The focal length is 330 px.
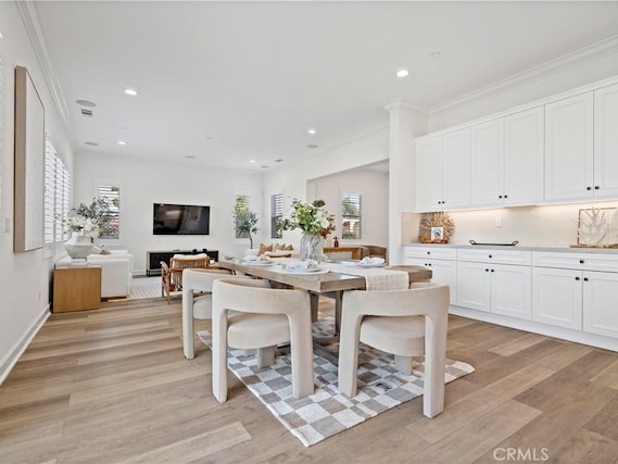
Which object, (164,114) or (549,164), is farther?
(164,114)

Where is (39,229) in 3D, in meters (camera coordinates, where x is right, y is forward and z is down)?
(-2.74, 3.38, -0.02)

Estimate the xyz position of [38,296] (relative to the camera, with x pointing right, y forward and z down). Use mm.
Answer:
(-2963, 3636, 702)

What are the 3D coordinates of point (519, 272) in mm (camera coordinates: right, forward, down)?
(2317, 3565, 442)

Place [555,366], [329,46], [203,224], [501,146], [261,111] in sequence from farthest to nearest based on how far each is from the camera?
[203,224] → [261,111] → [501,146] → [329,46] → [555,366]

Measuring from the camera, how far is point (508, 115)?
3.84 m

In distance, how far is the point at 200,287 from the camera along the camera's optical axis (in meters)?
2.73

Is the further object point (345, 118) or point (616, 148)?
point (345, 118)

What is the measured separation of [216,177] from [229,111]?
458 centimetres

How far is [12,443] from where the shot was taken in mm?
1645

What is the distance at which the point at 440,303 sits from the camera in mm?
1871

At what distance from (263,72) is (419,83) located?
1935 mm

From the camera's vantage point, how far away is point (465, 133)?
427cm

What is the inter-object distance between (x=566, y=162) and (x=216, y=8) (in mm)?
3688

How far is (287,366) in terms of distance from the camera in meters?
2.59

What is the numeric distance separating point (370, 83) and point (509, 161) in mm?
1921

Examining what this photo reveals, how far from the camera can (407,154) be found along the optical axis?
15.8 feet

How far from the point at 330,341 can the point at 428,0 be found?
9.86 feet

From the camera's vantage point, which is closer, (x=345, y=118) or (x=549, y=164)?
(x=549, y=164)

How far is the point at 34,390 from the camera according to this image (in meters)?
2.19

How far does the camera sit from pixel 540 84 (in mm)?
3814

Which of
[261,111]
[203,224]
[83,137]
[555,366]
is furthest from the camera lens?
[203,224]

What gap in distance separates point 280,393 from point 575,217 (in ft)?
12.0
